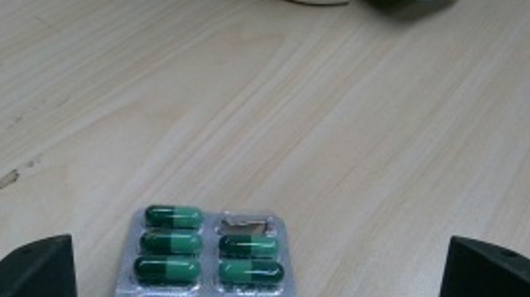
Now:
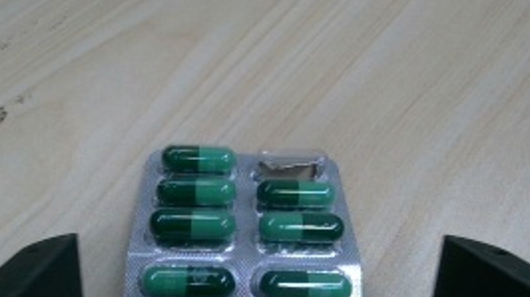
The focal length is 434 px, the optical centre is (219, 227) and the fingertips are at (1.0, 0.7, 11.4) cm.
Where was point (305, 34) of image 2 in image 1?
[264, 116]
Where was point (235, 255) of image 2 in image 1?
[200, 292]
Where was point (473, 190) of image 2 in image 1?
[392, 244]
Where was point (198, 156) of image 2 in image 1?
[173, 214]
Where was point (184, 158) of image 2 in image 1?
[162, 216]
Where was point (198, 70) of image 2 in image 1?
[176, 144]
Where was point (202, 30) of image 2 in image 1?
[180, 111]
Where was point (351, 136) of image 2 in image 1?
[297, 200]
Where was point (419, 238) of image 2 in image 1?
[348, 281]
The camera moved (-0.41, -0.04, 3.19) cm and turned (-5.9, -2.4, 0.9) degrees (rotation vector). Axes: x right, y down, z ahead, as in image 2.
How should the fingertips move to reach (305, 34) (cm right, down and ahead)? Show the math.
Match in image 1: (264, 116)
Lens distortion: small
With the camera's turn undone = (264, 116) rotated by (5.9, 2.4, -0.9) degrees = (282, 65)
Parallax in y = 65 − 34 = 31 px
Pixels from centre = 65 − 227 = -162 px
Depth = (focal length × move down − pixels from centre × move ahead) ÷ parallax = (434 × (-0.04) − (-162) × 3.19) ÷ 31 = (-17.36 − (-516.78)) ÷ 31 = 499.42 ÷ 31 = 16.1 cm
Right of the camera = (x − centre x) × depth ÷ focal length = (305 − 219) × 16.1 ÷ 434 = 3.2 cm
Down from the camera = (y − centre y) × depth ÷ focal length = (34 − 227) × 16.1 ÷ 434 = -7.2 cm
Offset = (right, down, depth) − fingertips = (3.2, -7.2, 16.1) − (1.0, 0.7, 11.4) = (2.2, -7.9, 4.7) cm
Would the fingertips close on that exact spot? no
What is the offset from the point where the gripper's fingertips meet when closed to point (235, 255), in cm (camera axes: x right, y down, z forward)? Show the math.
Match in image 1: (200, 292)
Lens distortion: small
With the camera's turn undone = (200, 292) rotated by (5.9, 2.4, -0.9) degrees = (219, 247)
Parallax in x = 219 − 235 = -16 px
Pixels from centre = 219 − 219 = 0 px
Depth = (focal length × move right − pixels from centre × move ahead) ÷ parallax = (434 × (-0.41) − 0 × 3.19) ÷ (-16) = (-177.94 − 0) ÷ (-16) = -177.94 ÷ (-16) = 11.1 cm
Right of the camera = (x − centre x) × depth ÷ focal length = (235 − 219) × 11.1 ÷ 434 = 0.4 cm
Down from the camera = (y − centre y) × depth ÷ focal length = (255 − 227) × 11.1 ÷ 434 = 0.7 cm
Offset = (right, down, depth) − fingertips = (0.4, 0.7, 11.1) − (1.0, 0.7, 11.4) = (-0.6, 0.0, -0.3) cm
Would the fingertips close on that exact spot? yes
